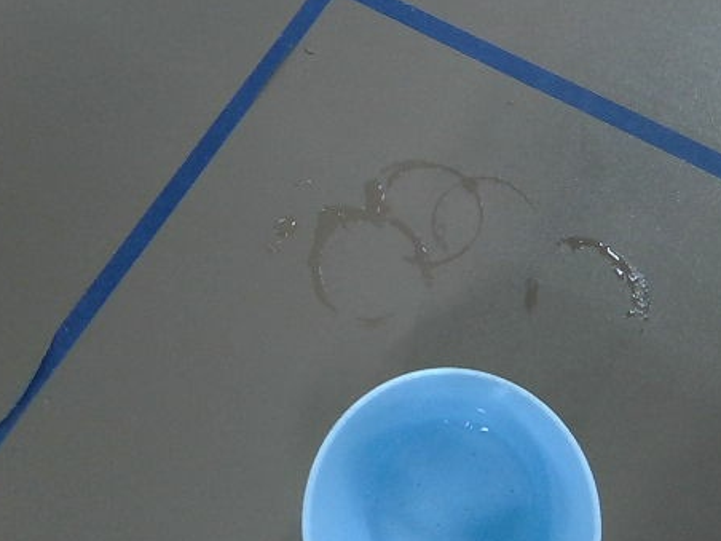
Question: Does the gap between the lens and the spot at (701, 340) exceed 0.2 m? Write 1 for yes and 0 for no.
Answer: 1

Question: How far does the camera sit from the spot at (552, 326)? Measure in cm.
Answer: 28.6 cm.

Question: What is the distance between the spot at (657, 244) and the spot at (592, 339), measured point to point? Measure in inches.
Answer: The distance is about 1.8 in.

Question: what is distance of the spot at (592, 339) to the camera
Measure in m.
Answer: Roughly 0.283 m from the viewpoint.

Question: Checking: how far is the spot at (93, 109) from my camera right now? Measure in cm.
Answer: 33.7 cm from the camera.

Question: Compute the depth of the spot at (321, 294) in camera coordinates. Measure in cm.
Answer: Maybe 30.1 cm.

